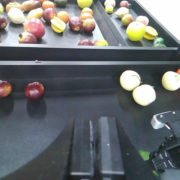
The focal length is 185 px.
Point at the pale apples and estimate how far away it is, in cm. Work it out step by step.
Location: (130, 79)
Edge pixels: (119, 80), (140, 80)
Apparent size = 140 - 119 = 21 px
Real size ≈ 7.9 cm
Distance = focal length * real size / apparent size = 185 * 7.9 / 21 = 69.6 cm
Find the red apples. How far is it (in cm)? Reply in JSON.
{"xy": [34, 90], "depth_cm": 60.7}
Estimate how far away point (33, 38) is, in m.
0.809
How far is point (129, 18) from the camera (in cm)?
114.6
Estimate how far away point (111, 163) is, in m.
0.075
